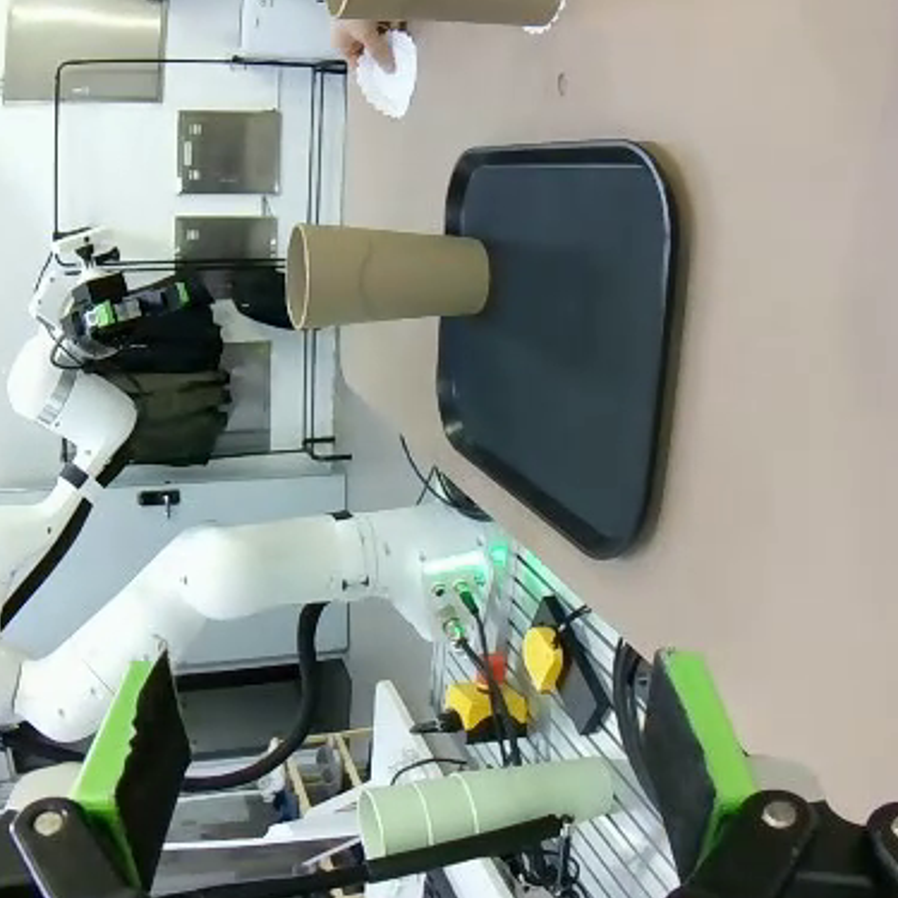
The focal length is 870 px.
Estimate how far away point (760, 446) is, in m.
0.41
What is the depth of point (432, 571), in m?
1.05
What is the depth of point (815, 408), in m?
0.37
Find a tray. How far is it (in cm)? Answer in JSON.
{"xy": [568, 341], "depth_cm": 59.0}
